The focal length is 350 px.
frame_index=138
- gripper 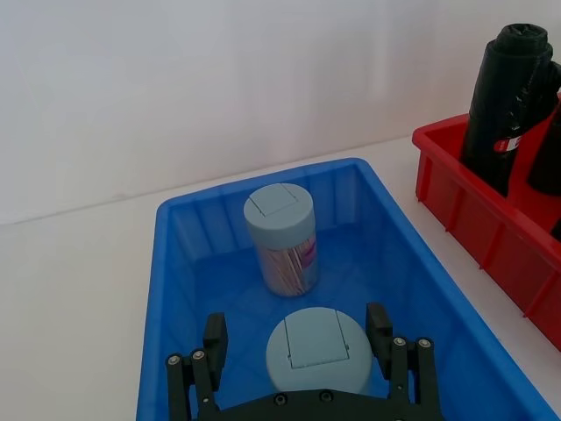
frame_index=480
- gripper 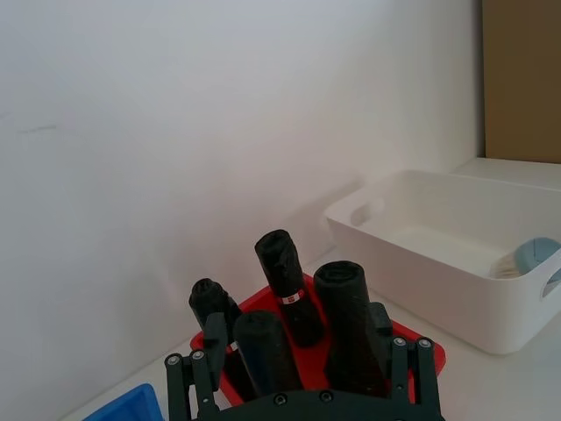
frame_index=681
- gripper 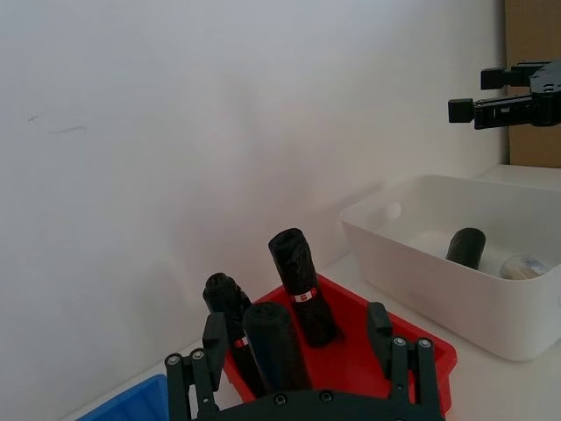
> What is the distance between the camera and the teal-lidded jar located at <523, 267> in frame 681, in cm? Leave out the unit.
43.5
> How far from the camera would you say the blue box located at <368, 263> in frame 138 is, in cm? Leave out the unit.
29.1
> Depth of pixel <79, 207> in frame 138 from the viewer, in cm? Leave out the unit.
39.9
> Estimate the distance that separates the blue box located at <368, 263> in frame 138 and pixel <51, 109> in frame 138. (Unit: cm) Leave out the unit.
32.9
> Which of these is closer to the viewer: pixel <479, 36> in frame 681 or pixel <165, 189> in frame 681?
pixel <165, 189> in frame 681
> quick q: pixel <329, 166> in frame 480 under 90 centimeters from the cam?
yep
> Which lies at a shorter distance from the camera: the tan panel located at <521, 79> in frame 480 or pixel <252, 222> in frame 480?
pixel <252, 222> in frame 480
